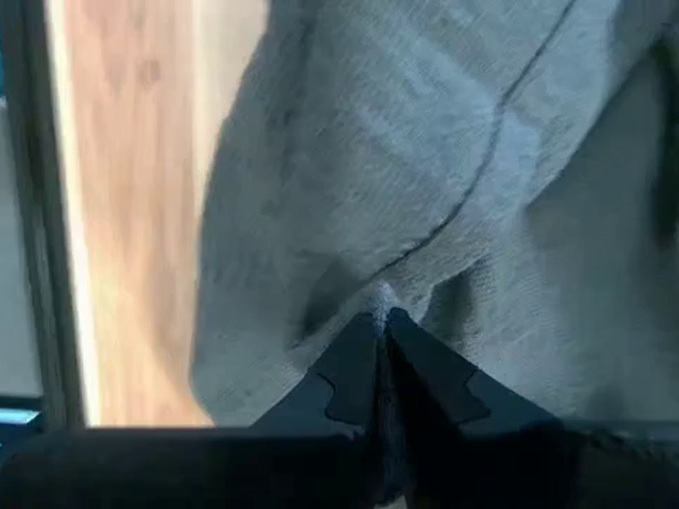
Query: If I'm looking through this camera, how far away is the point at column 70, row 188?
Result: Roughly 17.9 centimetres.
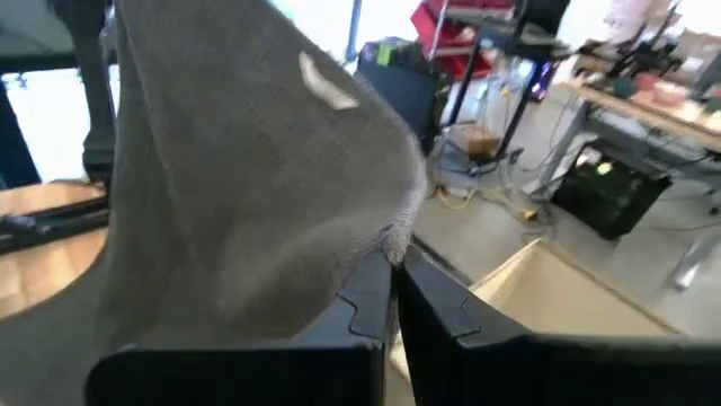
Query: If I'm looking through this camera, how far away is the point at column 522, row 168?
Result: Roughly 293.3 centimetres.
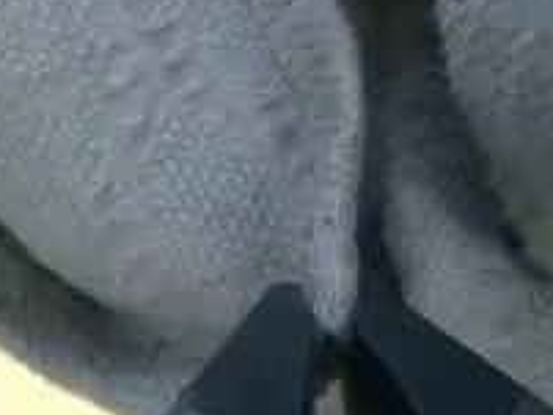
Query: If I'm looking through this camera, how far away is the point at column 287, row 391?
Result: Roughly 7.5 centimetres.
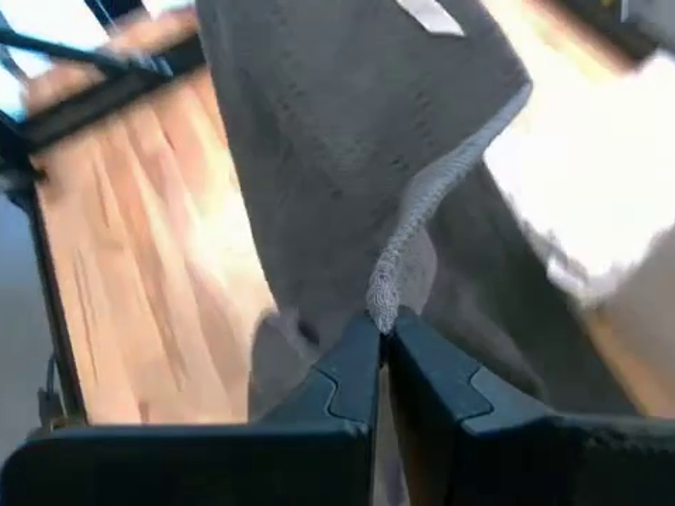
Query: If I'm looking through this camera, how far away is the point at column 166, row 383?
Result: Roughly 46.9 centimetres.
